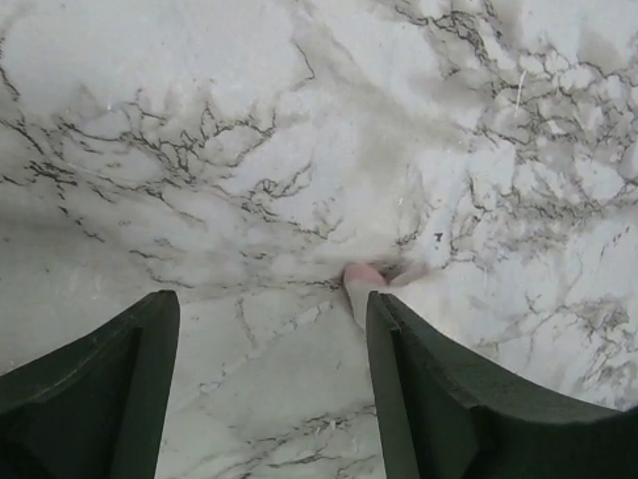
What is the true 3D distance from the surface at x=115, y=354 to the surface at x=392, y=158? 176 mm.
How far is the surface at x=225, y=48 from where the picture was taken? 181 mm.
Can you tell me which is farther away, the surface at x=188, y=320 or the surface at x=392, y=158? The surface at x=392, y=158.
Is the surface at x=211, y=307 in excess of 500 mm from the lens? No.
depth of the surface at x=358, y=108 223 mm.
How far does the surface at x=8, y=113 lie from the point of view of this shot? 146 mm.
